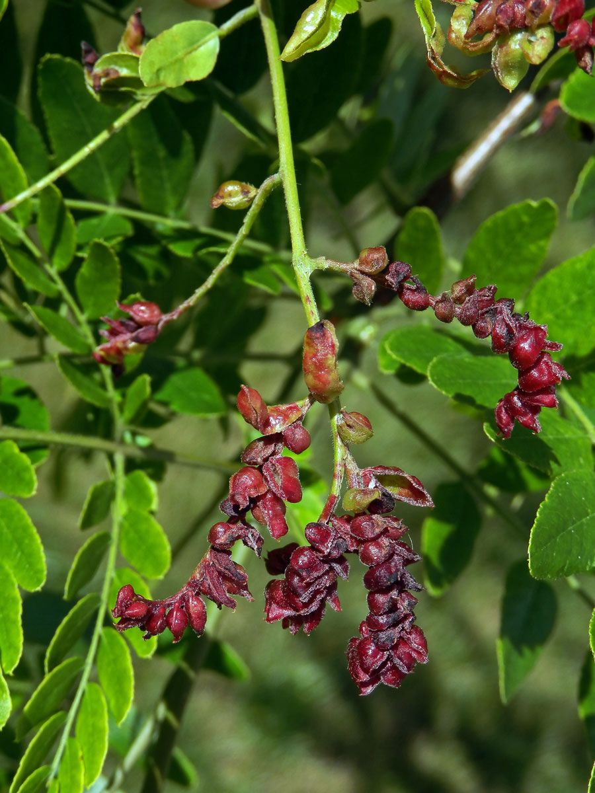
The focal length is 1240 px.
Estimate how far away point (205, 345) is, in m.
0.35
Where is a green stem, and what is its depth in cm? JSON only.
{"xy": [235, 242], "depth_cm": 21.6}
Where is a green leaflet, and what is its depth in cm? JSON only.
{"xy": [82, 129], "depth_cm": 27.8}
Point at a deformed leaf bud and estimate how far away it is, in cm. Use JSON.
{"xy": [321, 362], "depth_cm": 19.4}
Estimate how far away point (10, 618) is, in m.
0.24
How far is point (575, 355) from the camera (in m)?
0.27
